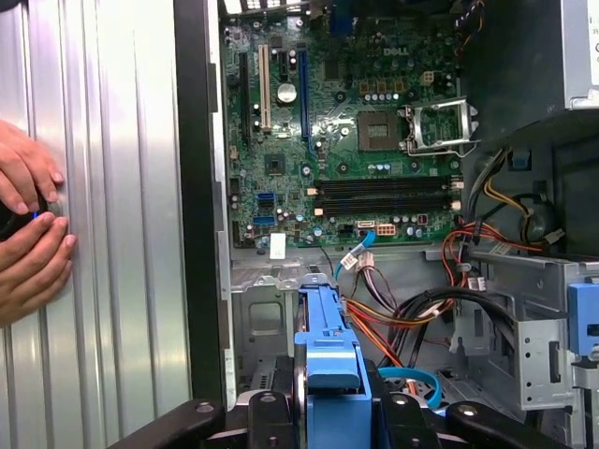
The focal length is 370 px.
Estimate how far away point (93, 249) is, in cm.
40.4
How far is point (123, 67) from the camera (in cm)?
40.2
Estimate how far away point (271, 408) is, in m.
0.103
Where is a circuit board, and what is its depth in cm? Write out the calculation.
Position in the image: (314, 97)
Edges: (340, 36), (346, 243)
Apparent size = √((346 − 340)² + (243 − 36)²) = 207 px
True size ≈ 21.9 cm
Depth = focal length × true size ÷ apparent size = 370 × 21.9 ÷ 207 = 39.1 cm
